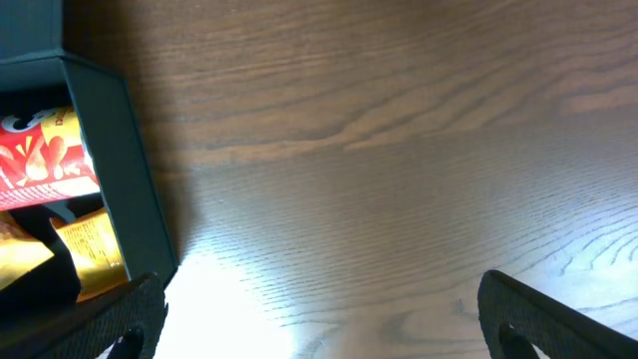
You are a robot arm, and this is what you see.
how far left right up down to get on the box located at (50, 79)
18.8 cm left and 4.1 cm up, roughly.

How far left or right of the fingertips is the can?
That's 16.7 cm left.

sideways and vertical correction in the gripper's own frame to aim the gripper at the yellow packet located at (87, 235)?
Go 17.0 cm left and 6.6 cm down.

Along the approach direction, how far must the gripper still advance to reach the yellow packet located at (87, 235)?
Estimated 12.5 cm.

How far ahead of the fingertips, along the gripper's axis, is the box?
16.0 cm ahead.

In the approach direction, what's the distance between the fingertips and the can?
About 10.8 cm along the axis.

